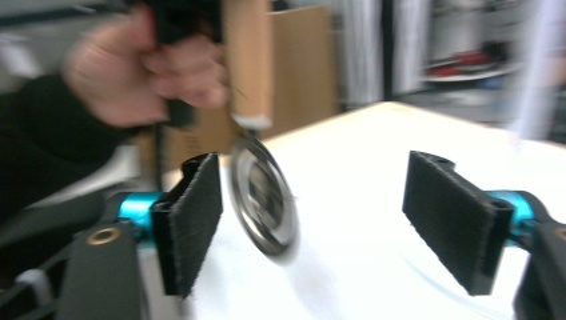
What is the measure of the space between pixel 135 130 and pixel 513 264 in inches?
14.37

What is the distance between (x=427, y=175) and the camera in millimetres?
90

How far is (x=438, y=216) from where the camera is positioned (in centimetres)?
8.5

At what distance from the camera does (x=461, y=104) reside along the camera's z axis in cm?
241.5

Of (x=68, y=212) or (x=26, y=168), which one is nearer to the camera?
(x=26, y=168)

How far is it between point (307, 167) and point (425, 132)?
0.242 m

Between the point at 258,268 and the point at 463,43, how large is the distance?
10.686 feet

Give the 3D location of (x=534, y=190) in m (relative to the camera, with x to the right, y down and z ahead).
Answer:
(0.319, 0.039, 0.365)

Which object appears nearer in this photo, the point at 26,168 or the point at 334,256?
the point at 26,168

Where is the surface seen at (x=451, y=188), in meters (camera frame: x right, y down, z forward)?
(0.046, 0.008, 0.079)

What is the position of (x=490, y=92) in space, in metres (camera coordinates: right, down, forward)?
(1.848, -0.595, 2.559)

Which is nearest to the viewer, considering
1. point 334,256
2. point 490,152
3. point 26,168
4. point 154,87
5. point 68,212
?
point 154,87

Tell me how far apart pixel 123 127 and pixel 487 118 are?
2.511 meters

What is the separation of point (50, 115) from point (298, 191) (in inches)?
12.07

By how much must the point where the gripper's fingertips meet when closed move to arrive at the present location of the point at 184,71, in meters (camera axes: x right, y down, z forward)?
(-0.077, -0.068, 0.089)

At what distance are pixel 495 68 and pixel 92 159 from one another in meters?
3.412

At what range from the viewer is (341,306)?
0.864 feet

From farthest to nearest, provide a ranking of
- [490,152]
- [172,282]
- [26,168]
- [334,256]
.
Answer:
[490,152]
[334,256]
[26,168]
[172,282]

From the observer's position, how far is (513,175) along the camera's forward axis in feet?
1.306

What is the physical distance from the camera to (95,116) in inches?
9.38

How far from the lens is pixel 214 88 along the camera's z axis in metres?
0.218

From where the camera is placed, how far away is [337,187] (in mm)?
433

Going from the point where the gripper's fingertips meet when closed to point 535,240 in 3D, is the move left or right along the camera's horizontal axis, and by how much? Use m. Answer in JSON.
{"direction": "right", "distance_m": 0.043}

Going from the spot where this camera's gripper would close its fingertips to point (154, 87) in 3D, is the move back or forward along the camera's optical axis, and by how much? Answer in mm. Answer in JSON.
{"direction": "forward", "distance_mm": 106}

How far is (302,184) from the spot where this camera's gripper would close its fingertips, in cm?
34.3

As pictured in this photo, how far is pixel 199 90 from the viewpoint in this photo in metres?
0.213

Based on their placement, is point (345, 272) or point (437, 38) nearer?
point (345, 272)
